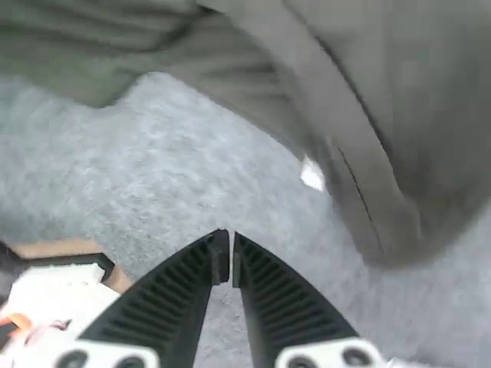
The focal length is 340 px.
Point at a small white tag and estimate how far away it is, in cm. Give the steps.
Location: (311, 175)
Edge pixels: (303, 183), (320, 167)
Span in the image = sqrt((320 - 303)^2 + (183 - 167)^2) = 23 px
Physical span: about 1.5 cm
Distance = focal length * physical span / span in the image = 340 * 1.5 / 23 = 22.2 cm
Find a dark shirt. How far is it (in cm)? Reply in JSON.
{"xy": [399, 92], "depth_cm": 20.3}
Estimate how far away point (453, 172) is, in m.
0.224
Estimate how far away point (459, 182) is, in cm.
22.7
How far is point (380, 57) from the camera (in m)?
0.195
